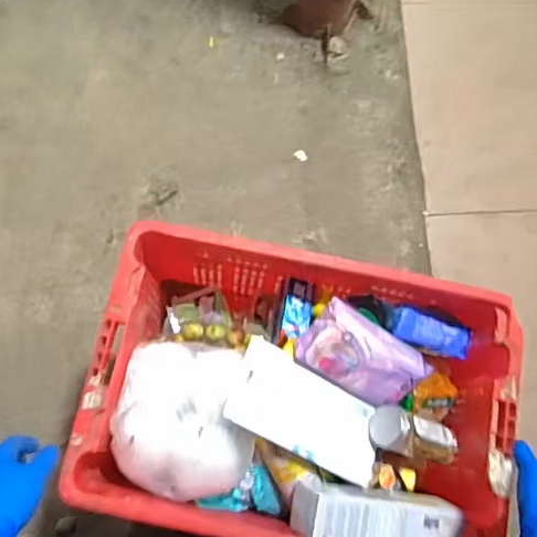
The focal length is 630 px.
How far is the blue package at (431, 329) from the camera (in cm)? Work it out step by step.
Endpoints: (392, 318), (469, 349)
Physical size ≈ 13.3 cm
Apparent size = √((469 − 392)² + (349 − 318)²) = 83 px
Depth = focal length × physical size ÷ apparent size = 630 × 13.3 ÷ 83 = 101.0 cm
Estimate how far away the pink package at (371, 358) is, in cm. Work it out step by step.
Endpoints: (311, 324), (410, 391)
Physical size ≈ 17.6 cm
Apparent size = √((410 − 311)² + (391 − 324)²) = 120 px
Depth = focal length × physical size ÷ apparent size = 630 × 17.6 ÷ 120 = 92.4 cm
